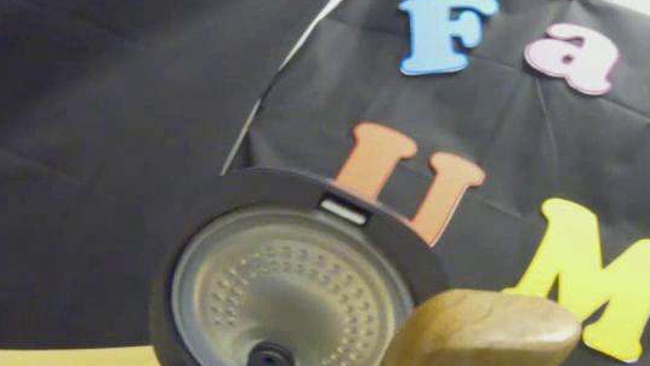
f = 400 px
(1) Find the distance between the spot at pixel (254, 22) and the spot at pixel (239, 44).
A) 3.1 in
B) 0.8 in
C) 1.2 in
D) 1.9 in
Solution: A
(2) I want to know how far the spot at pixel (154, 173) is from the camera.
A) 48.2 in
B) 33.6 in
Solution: B
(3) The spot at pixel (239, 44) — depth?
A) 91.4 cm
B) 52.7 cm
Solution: A
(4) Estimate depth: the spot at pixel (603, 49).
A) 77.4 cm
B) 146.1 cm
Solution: A
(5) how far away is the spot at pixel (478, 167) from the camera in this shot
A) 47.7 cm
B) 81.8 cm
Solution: B
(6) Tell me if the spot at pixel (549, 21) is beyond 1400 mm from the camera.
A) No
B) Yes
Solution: A
